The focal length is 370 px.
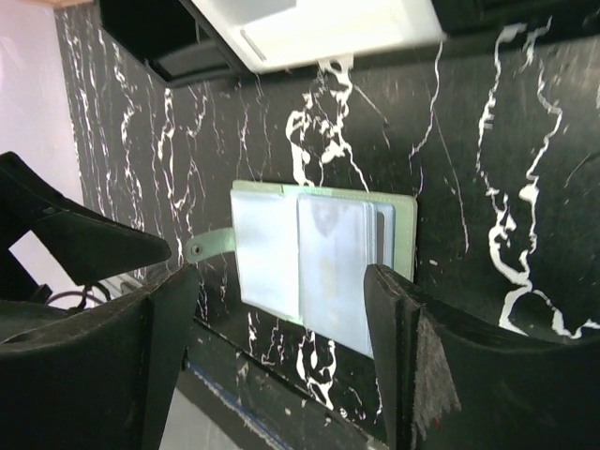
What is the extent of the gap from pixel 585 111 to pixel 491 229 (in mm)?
58

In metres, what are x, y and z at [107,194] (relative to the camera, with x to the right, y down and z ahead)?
(-0.299, -0.053, 0.567)

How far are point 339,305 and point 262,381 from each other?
158 millimetres

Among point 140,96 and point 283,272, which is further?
point 140,96

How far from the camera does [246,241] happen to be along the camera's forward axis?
287mm

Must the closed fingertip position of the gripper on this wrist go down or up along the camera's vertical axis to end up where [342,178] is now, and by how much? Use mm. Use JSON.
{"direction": "up", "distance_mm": 48}

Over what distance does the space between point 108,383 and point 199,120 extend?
0.297 meters

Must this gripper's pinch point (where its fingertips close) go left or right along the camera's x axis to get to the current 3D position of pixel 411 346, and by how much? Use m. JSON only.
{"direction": "right", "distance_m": 0.035}

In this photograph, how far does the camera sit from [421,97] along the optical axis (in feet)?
0.599

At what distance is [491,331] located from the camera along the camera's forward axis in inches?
3.03

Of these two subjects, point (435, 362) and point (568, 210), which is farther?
point (568, 210)

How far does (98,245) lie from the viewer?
25.1cm

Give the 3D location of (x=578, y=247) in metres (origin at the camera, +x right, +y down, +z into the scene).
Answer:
(0.112, 0.007, 0.146)

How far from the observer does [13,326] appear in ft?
0.531

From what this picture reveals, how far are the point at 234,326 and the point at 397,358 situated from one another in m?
0.279

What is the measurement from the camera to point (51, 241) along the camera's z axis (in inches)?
9.69

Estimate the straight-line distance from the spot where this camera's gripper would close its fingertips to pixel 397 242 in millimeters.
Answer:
77

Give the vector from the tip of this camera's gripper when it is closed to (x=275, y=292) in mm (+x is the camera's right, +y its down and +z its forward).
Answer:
(-11, 32, 128)

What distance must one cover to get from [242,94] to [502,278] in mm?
219

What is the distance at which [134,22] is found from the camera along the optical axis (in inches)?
10.68

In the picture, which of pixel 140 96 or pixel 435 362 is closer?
pixel 435 362

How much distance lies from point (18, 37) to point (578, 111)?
76.6 cm

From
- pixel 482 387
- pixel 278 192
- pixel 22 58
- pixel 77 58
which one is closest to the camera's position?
pixel 482 387

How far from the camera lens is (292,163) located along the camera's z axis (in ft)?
0.844

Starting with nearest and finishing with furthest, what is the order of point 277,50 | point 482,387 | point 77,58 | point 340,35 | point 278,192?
point 482,387 → point 340,35 → point 277,50 → point 278,192 → point 77,58

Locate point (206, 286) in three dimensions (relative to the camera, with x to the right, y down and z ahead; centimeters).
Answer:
(-9.7, 6.0, 38.3)

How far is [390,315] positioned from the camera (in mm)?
106
